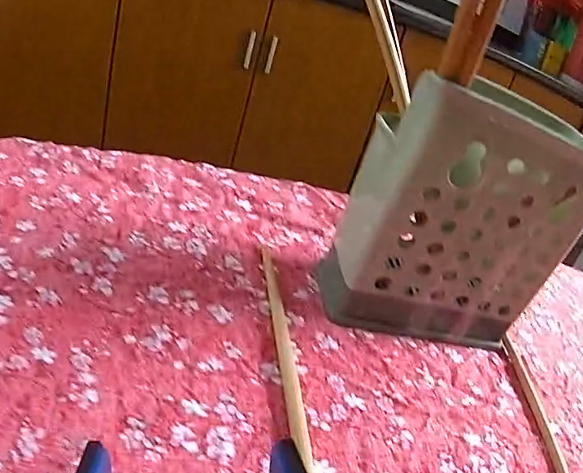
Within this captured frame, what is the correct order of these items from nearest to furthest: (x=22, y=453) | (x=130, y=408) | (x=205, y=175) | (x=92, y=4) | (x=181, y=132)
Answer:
(x=22, y=453) < (x=130, y=408) < (x=205, y=175) < (x=92, y=4) < (x=181, y=132)

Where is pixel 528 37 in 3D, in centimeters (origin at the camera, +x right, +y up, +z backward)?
(102.0, 86.8, -183.2)

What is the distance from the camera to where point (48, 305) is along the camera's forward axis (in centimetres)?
21.8

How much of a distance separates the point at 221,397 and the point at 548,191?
0.646ft

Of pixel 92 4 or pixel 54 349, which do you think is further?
pixel 92 4

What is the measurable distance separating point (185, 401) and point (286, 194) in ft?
0.715

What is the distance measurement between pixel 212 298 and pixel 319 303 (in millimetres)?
64

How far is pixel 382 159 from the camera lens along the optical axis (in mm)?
251

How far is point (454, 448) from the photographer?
226mm

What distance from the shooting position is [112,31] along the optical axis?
3.874ft

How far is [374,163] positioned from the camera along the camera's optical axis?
0.852 feet

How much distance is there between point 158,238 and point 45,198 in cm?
8.1

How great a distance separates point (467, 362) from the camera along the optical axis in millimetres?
290

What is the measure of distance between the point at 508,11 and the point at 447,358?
2.138 m

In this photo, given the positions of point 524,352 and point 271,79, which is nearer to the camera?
point 524,352

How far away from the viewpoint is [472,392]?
10.50 inches

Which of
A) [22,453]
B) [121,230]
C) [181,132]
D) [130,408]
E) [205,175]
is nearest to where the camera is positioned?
[22,453]

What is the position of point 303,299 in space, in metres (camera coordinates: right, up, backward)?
(0.007, -0.036, -0.286)

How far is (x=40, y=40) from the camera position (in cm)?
113.9

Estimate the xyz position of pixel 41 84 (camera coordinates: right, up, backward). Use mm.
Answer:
(-650, 447, -1207)

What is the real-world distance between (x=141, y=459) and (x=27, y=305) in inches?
3.88

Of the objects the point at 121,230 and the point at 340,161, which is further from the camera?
the point at 340,161

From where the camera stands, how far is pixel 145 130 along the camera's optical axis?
1366 millimetres
